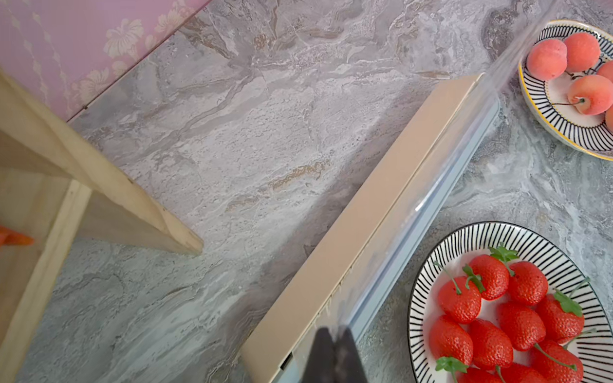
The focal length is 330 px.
Measured from the camera, the point at 173,198 is fourteen inches away.
From where the picture was taken, the point at 156,287 is about thirteen inches away.
The direct distance between the point at 198,105 and the point at 156,287 works out to seven inches.
The point at 250,309 sits thirteen inches from the camera.
The photo places the point at 596,214 at a depth of fifteen inches.
The camera's distance to the point at 198,105 comes out to fifteen inches.
The camera sees the point at 439,222 at a depth of fourteen inches.
A straight line from the point at 250,309 to the point at 439,222 would be nine inches long.
